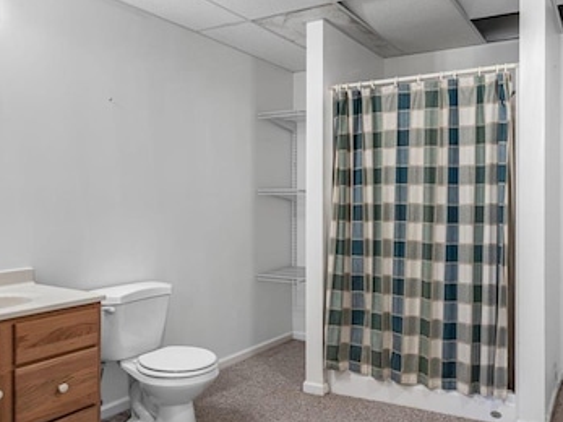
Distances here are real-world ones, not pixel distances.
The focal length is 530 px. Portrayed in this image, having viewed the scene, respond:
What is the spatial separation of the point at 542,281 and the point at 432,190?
735 millimetres

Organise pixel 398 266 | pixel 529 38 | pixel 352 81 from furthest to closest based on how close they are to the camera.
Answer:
pixel 352 81 > pixel 398 266 > pixel 529 38

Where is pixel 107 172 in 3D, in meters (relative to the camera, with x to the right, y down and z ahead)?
(-0.92, -0.21, 2.95)

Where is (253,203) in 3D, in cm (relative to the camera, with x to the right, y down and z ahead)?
(-19, -6, 399)

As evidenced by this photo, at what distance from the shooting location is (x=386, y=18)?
310 centimetres

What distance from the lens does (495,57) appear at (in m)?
3.48

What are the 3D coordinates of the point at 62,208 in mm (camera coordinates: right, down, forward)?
(-1073, -13, 2741)

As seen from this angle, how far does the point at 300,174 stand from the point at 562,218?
2.03 m

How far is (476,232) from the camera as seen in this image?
2.69 m

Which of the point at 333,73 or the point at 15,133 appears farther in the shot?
the point at 333,73

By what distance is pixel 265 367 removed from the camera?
12.1 ft

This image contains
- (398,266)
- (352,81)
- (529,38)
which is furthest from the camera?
(352,81)

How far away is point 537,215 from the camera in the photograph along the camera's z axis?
2490 mm

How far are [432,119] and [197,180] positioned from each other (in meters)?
1.56

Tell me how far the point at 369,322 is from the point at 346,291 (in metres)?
0.22

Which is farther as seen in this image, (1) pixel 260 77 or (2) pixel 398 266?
(1) pixel 260 77

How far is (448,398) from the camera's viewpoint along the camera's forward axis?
280 cm

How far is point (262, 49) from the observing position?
148 inches

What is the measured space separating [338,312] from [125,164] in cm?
148

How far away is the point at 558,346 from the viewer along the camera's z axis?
10.6ft

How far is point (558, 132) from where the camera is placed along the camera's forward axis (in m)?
3.20

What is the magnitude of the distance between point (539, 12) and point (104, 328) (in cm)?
265
